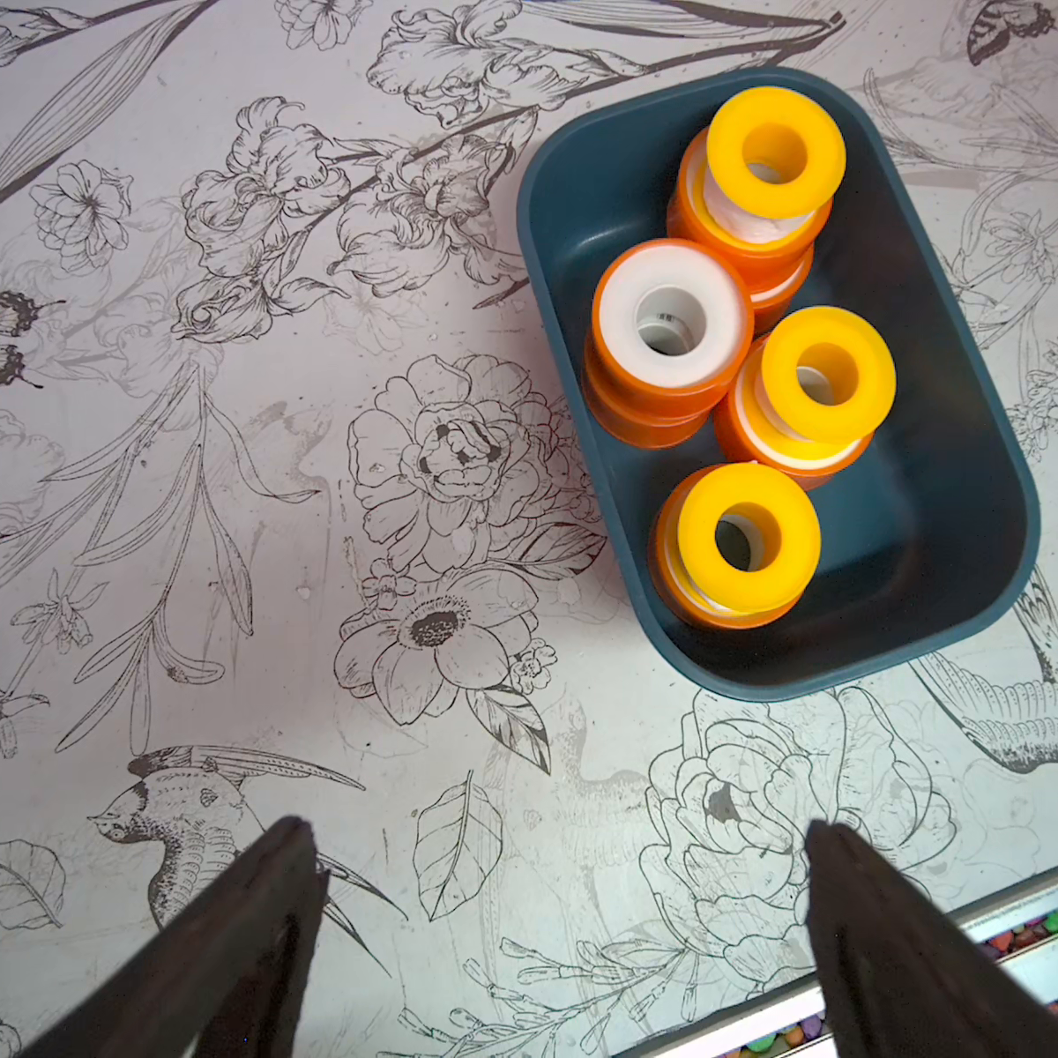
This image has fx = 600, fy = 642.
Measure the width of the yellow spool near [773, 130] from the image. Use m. Around 0.059 meters.
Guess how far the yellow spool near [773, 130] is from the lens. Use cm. Around 25.6 centimeters.
